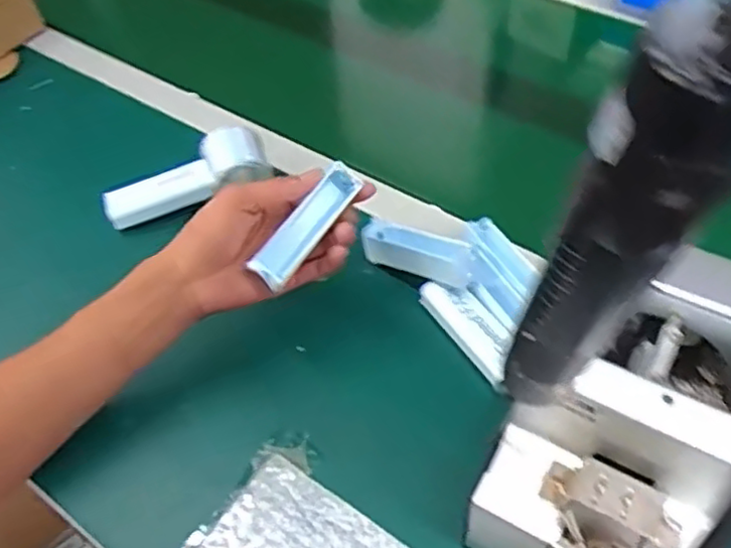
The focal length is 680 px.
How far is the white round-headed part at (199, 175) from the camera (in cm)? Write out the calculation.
Endpoints: (102, 205), (264, 146)
Physical size ~ 16.0 cm
Apparent size = sqrt((264 - 102)**2 + (205 - 146)**2) = 172 px
Distance from the camera = focal length * physical size / apparent size = 680 * 16.0 / 172 = 63.3 cm
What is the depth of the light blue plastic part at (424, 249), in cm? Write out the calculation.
Endpoints: (361, 239), (473, 268)
Physical size ~ 9.4 cm
Apparent size = sqrt((473 - 361)**2 + (268 - 239)**2) = 116 px
Distance from the camera = focal length * physical size / apparent size = 680 * 9.4 / 116 = 55.1 cm
